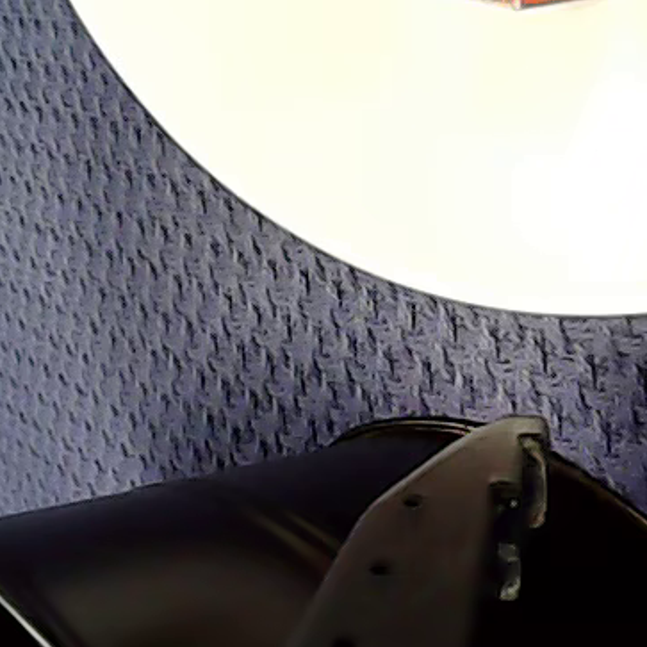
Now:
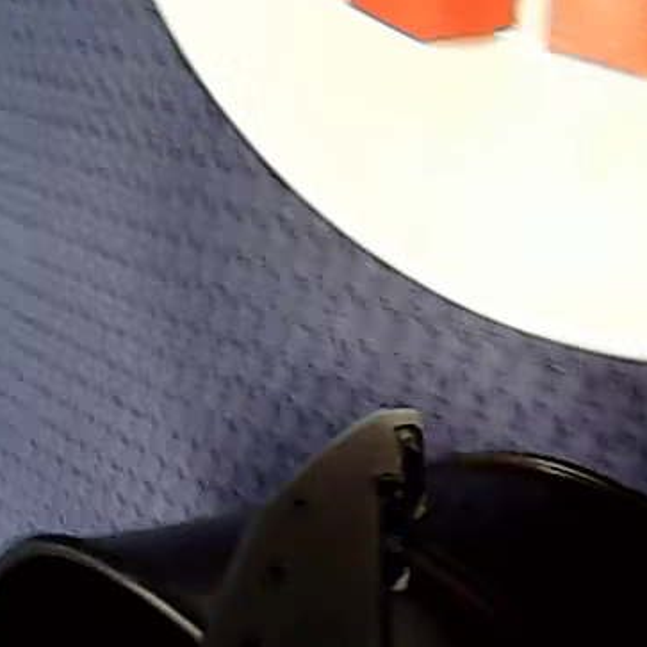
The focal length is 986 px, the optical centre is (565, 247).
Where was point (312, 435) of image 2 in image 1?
[240, 405]
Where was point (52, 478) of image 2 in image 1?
[15, 460]
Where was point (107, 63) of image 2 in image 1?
[30, 37]
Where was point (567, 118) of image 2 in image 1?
[449, 58]
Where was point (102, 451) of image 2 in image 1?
[54, 430]
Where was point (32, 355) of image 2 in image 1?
out of view
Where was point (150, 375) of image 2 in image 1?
[88, 351]
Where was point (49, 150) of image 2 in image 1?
out of view
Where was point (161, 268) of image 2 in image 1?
[88, 241]
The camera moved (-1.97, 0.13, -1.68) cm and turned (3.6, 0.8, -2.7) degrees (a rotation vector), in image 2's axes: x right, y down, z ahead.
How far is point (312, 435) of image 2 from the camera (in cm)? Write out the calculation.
In image 1: (240, 405)
Lens distortion: too large to triangulate
Depth by eye ≈ 22.8 cm
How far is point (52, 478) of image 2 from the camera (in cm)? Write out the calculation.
In image 1: (15, 460)
Lens distortion: too large to triangulate
Depth by eye ≈ 30.0 cm
